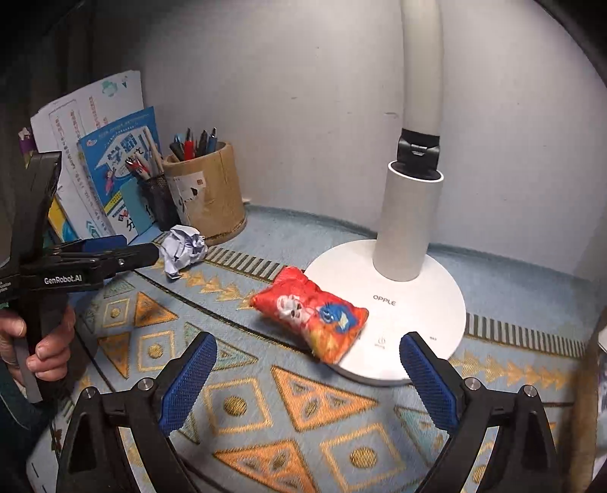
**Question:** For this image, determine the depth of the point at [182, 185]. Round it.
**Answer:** 23 centimeters

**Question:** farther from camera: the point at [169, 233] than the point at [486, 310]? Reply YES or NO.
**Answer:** YES

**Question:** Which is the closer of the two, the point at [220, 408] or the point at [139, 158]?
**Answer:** The point at [220, 408]

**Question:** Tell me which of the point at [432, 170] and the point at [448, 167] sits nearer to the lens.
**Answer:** The point at [432, 170]

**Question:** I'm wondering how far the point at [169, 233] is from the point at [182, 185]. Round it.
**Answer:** 13 centimeters

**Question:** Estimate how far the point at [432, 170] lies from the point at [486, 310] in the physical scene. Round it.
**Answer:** 16 centimeters

